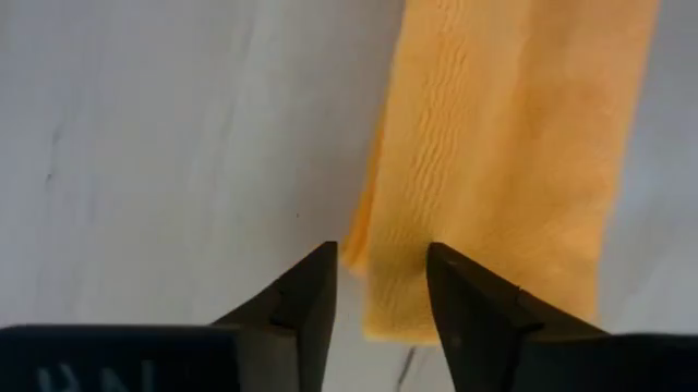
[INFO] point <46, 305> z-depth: 6 in.
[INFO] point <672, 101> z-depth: 6 in.
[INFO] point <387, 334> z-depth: 5 in.
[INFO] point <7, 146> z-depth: 6 in.
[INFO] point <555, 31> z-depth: 5 in.
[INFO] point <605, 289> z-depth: 6 in.
